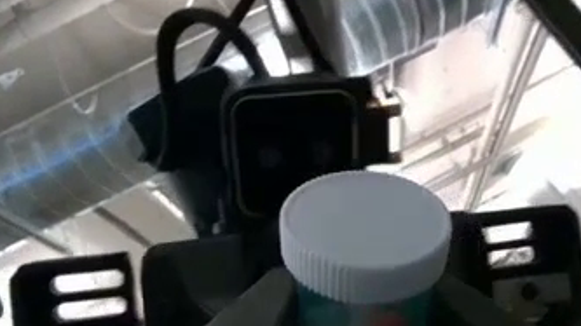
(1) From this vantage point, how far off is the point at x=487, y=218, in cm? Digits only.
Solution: 18.5
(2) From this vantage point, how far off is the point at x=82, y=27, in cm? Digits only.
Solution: 244.5
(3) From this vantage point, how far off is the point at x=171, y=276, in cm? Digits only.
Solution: 17.6
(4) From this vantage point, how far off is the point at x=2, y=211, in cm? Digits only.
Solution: 248.2
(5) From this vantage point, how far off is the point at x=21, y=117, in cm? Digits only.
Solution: 266.6
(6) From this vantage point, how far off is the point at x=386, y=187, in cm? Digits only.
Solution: 9.7
